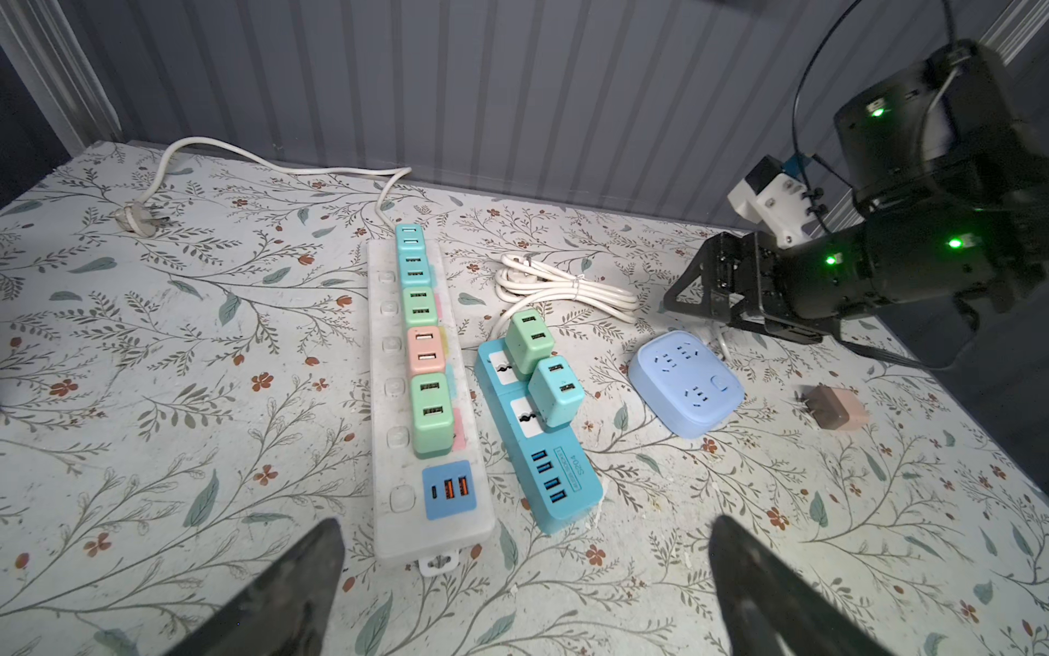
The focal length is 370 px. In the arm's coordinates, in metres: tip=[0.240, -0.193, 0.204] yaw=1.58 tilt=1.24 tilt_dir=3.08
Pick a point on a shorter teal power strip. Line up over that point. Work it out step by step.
Shorter teal power strip: pixel (567, 484)
Going straight down, the gripper lands at: (456, 642)
Error right in the picture: about 0.071 m
Error up in the picture: about 0.086 m
Picture right, in the arm's axes = (cos(yaw), sin(yaw)) = (cos(1.58), sin(1.58)) = (-0.009, 1.000)
Picture up, in the arm's axes = (-sin(yaw), cos(yaw)) = (-1.000, -0.009)
Move = error right * picture right + error up * picture up = 0.071 * (-0.009, 1.000) + 0.086 * (-1.000, -0.009) = (-0.087, 0.070) m
Target = tip + move = (0.240, -0.193) + (-0.087, 0.070) = (0.153, -0.123) m
Length of the move = sqrt((-0.087)^2 + 0.070^2) = 0.112 m
Lined up before the move (within 0.02 m)? 0.112 >= 0.02, so no
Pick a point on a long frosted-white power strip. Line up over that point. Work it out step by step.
Long frosted-white power strip: pixel (392, 398)
Going straight down, the gripper lands at: (456, 642)
Error right in the picture: about -0.071 m
Error up in the picture: about 0.140 m
Picture right, in the arm's axes = (cos(yaw), sin(yaw)) = (cos(1.58), sin(1.58)) = (-0.009, 1.000)
Picture up, in the arm's axes = (-sin(yaw), cos(yaw)) = (-1.000, -0.009)
Move = error right * picture right + error up * picture up = -0.071 * (-0.009, 1.000) + 0.140 * (-1.000, -0.009) = (-0.139, -0.072) m
Target = tip + move = (0.240, -0.193) + (-0.139, -0.072) = (0.101, -0.265) m
Length of the move = sqrt((-0.139)^2 + (-0.072)^2) = 0.157 m
Lined up before the move (within 0.02 m)? 0.157 >= 0.02, so no
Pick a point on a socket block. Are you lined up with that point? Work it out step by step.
Socket block: pixel (687, 382)
Going straight down, the gripper lands at: (456, 642)
Error right in the picture: about 0.205 m
Error up in the picture: about 0.192 m
Picture right, in the arm's axes = (cos(yaw), sin(yaw)) = (cos(1.58), sin(1.58)) = (-0.009, 1.000)
Picture up, in the arm's axes = (-sin(yaw), cos(yaw)) = (-1.000, -0.009)
Move = error right * picture right + error up * picture up = 0.205 * (-0.009, 1.000) + 0.192 * (-1.000, -0.009) = (-0.194, 0.203) m
Target = tip + move = (0.240, -0.193) + (-0.194, 0.203) = (0.046, 0.010) m
Length of the move = sqrt((-0.194)^2 + 0.203^2) = 0.281 m
Lined up (within 0.02 m)? 0.281 >= 0.02, so no
